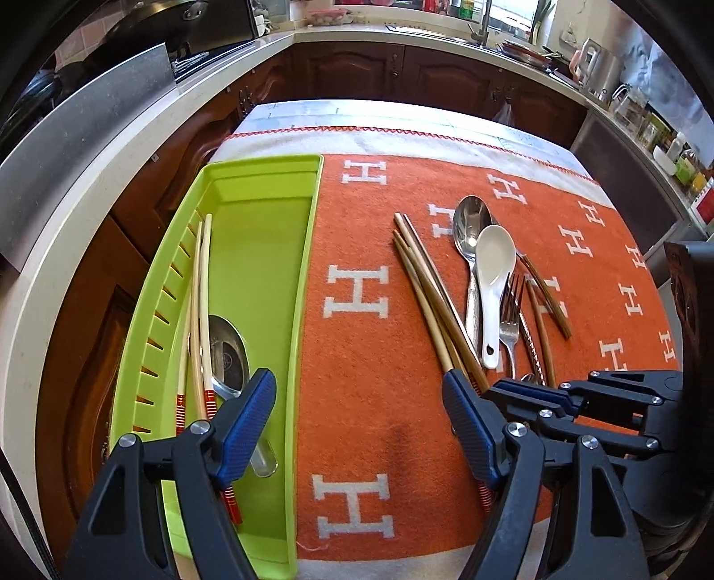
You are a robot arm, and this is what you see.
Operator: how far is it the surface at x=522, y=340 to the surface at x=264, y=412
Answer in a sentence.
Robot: My estimate is 193 millimetres.
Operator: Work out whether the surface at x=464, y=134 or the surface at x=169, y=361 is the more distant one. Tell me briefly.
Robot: Probably the surface at x=464, y=134.
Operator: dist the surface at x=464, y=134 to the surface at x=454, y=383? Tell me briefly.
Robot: Somewhere around 410 millimetres.
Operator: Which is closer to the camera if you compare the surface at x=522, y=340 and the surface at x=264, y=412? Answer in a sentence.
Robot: The surface at x=264, y=412 is closer.
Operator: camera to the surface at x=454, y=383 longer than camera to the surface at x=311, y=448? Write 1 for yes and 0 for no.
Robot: 0
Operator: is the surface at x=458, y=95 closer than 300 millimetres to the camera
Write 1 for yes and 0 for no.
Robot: 0
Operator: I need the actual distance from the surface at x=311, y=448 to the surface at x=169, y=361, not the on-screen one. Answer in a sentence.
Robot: I'd say 120 millimetres.
